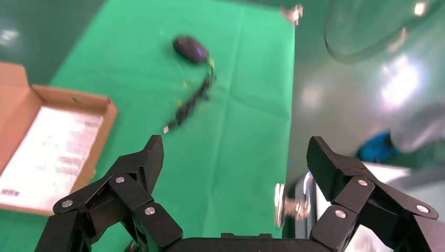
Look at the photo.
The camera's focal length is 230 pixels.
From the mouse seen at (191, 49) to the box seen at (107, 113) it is twenty-six centimetres.
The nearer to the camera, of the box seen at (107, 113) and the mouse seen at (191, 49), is the box.
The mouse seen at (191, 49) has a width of six centimetres.
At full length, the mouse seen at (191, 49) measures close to ten centimetres.
